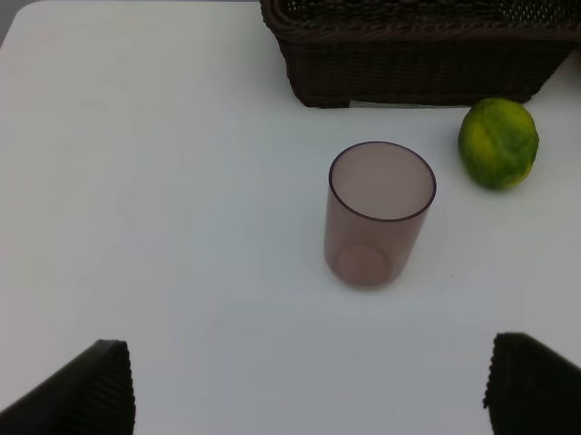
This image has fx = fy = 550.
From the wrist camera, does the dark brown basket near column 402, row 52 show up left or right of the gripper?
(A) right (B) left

(A) right

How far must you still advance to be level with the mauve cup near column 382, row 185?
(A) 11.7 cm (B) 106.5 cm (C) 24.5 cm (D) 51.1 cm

(C) 24.5 cm

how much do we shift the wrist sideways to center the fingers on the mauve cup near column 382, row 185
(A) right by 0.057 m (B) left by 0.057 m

(A) right by 0.057 m

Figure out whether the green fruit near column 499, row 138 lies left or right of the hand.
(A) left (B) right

(B) right

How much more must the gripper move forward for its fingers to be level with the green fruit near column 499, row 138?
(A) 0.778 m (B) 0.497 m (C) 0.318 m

(C) 0.318 m

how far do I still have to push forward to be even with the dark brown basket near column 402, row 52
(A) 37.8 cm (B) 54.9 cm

(A) 37.8 cm

